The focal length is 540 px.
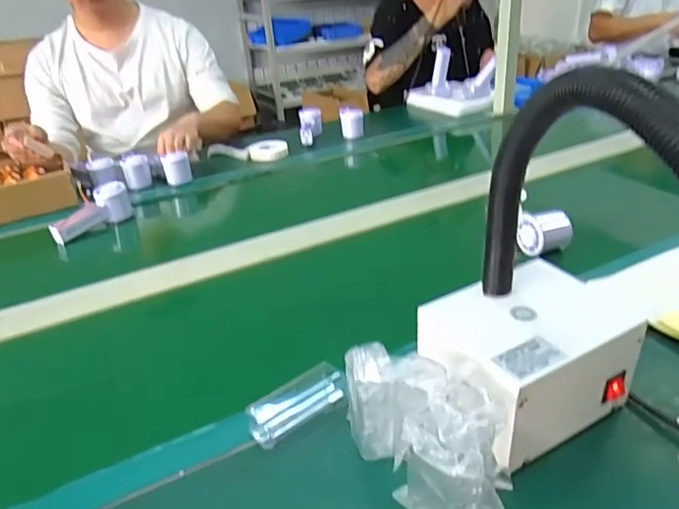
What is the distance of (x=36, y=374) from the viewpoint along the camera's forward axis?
66.1 centimetres

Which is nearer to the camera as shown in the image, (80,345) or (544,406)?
(544,406)

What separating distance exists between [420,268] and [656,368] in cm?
35.6

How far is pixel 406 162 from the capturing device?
177.6 centimetres

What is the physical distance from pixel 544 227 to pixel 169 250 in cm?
125.6

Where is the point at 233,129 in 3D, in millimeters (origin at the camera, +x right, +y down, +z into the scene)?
(-264, -311, 1355)

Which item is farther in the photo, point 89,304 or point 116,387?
point 89,304

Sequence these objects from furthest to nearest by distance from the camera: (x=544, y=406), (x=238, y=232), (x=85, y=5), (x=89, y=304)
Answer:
(x=238, y=232)
(x=85, y=5)
(x=89, y=304)
(x=544, y=406)

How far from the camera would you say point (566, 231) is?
780 millimetres

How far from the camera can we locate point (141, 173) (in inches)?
44.26

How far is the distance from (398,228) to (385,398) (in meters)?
0.421

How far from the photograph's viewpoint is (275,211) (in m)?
1.722

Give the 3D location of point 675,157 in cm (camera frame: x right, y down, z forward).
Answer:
(17.7, -5.1, 28.7)

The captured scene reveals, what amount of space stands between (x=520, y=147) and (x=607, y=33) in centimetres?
186.4

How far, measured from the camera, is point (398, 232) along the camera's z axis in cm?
85.3

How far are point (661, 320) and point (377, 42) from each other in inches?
47.51

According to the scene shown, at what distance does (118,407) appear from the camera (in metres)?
0.711

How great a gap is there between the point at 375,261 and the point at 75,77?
1.011m

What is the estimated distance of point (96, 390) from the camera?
2.289ft

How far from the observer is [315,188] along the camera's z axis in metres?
1.693

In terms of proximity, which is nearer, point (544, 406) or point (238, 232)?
point (544, 406)

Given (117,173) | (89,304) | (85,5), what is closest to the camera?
(89,304)

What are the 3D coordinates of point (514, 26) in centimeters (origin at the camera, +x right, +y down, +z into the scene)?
(41.8, -54.4, 130.1)
